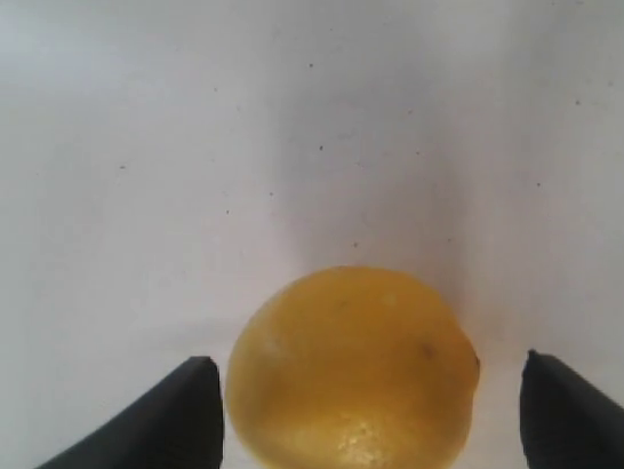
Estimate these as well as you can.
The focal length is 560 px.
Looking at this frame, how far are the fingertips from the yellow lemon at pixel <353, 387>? 0.7 cm
